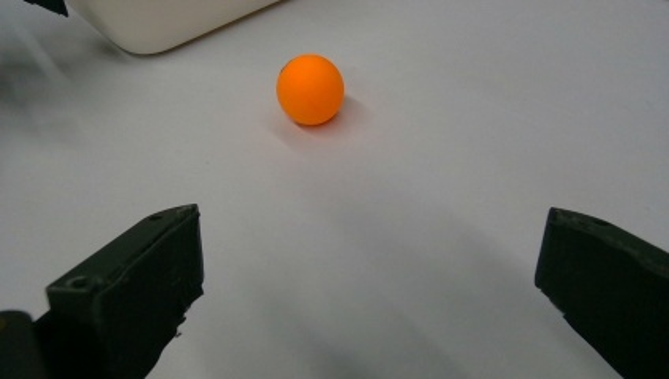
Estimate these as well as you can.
Q: Nudging the bin near (166, 19) so it sits further from the image's vertical centre line means moving it which way, left or right?
(A) left
(B) right
A: A
Q: If this photo were placed immediately to the right of another photo, would the bin near (166, 19) be closer to the join than to this photo's outer edge?
(A) no
(B) yes
A: B
